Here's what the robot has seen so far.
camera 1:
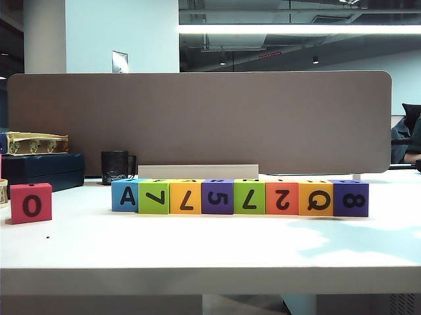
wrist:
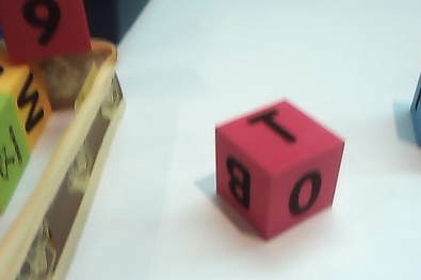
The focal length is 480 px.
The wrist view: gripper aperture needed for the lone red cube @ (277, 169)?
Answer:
0.079 m
